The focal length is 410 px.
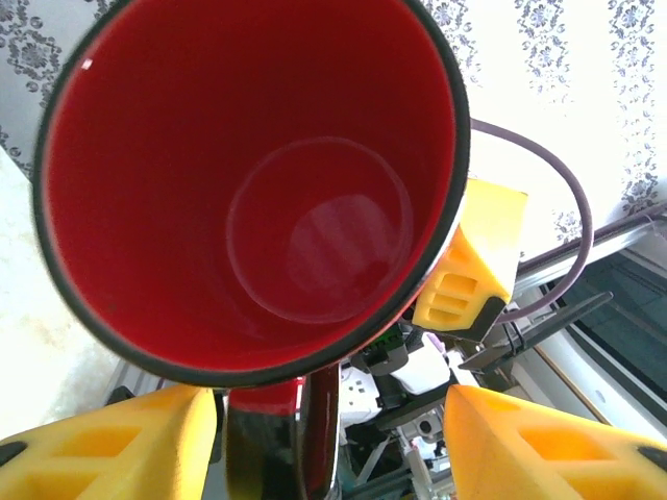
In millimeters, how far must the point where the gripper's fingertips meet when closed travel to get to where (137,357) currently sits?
44

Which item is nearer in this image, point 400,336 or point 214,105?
point 214,105

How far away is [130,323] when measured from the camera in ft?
0.256

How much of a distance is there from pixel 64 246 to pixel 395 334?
0.854 feet

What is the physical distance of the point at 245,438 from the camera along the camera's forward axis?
0.279ft

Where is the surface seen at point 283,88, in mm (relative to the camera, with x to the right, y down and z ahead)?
(-12, -46, 113)

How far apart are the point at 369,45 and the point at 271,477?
0.317 ft

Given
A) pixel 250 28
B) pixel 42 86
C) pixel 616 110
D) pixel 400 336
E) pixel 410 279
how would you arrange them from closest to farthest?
pixel 410 279, pixel 250 28, pixel 400 336, pixel 42 86, pixel 616 110

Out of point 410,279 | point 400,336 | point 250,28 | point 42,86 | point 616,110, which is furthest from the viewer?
point 616,110

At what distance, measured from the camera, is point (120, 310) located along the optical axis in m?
0.080

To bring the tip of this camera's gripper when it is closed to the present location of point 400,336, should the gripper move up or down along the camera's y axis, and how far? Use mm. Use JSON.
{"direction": "down", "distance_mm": 29}

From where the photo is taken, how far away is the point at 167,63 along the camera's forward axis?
3.84 inches

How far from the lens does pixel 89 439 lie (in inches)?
2.76

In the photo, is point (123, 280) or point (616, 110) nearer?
point (123, 280)

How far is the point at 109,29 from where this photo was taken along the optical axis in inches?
3.41

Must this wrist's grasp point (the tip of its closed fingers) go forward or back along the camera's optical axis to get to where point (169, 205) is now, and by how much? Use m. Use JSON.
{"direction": "forward", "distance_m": 0.019}

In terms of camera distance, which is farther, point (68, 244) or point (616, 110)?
point (616, 110)

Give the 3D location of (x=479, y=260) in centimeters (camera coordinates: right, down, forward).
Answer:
(4.2, 0.2, 11.2)

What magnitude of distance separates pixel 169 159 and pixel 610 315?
181.13 inches

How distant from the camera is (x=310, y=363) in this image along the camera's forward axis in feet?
0.229

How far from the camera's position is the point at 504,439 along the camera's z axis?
0.066 metres

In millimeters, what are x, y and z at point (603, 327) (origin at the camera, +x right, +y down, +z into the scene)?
(2574, 688, 3765)

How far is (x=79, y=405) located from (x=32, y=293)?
137mm

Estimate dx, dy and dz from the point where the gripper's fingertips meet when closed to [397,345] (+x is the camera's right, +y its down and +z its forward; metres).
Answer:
(0.053, 0.035, 0.215)

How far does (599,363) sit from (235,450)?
452.1cm

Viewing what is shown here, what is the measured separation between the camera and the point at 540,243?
2.547 feet

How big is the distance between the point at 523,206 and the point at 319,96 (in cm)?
6.7
